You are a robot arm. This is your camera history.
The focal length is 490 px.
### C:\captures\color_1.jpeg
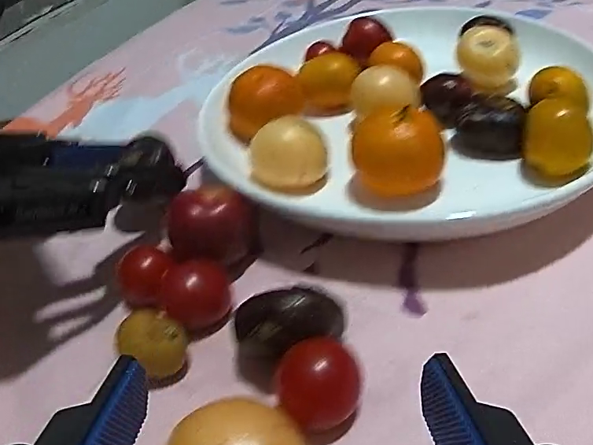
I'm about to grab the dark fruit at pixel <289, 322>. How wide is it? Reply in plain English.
The span of the dark fruit at pixel <289, 322> from edge to edge is 2.0cm.

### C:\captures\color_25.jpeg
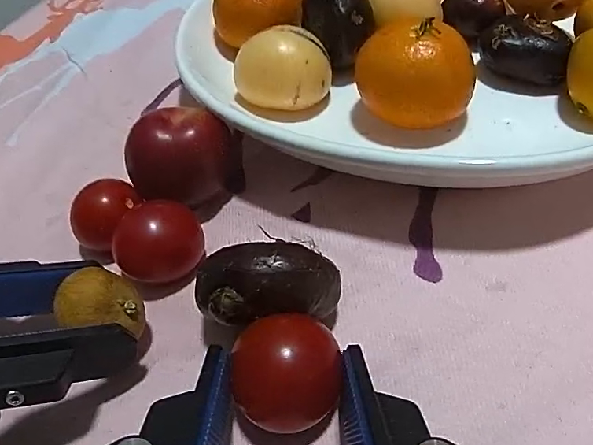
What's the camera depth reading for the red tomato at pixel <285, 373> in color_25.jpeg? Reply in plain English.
The red tomato at pixel <285, 373> in color_25.jpeg has a depth from the camera of 10.9cm.

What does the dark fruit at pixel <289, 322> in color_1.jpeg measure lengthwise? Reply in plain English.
The estimated length of the dark fruit at pixel <289, 322> in color_1.jpeg is 3.9cm.

